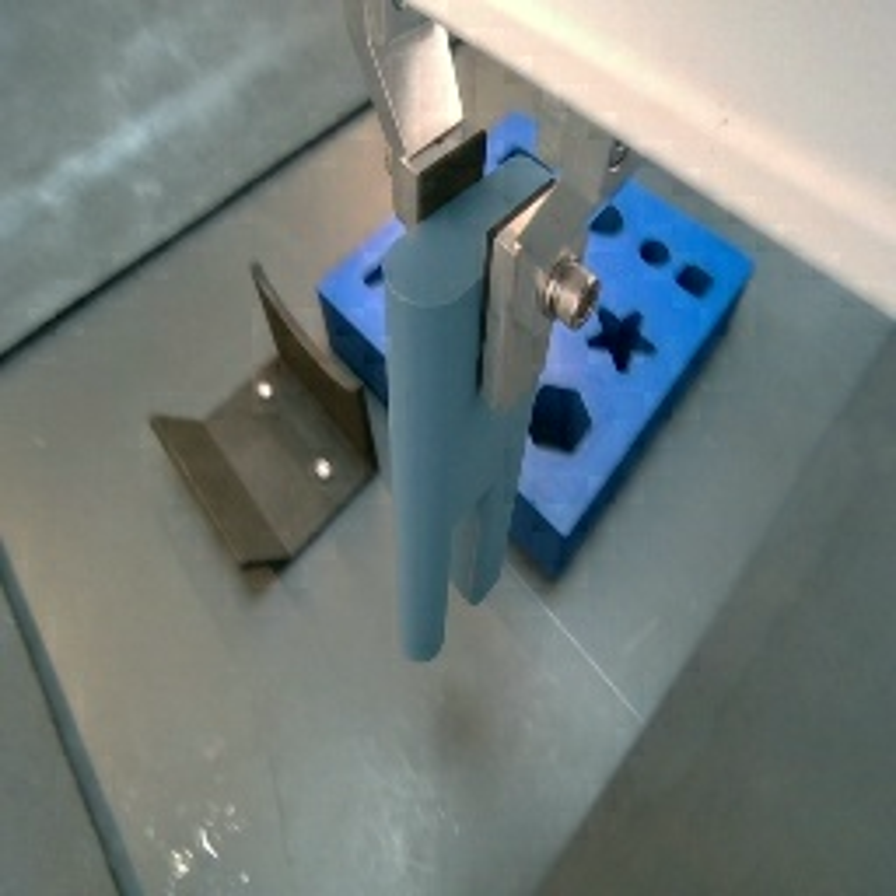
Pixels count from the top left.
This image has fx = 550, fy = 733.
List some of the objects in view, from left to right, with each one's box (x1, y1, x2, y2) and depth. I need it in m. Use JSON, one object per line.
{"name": "black metal bracket", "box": [150, 262, 378, 567], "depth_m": 0.395}
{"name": "blue shape sorter block", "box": [318, 116, 752, 578], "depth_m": 0.388}

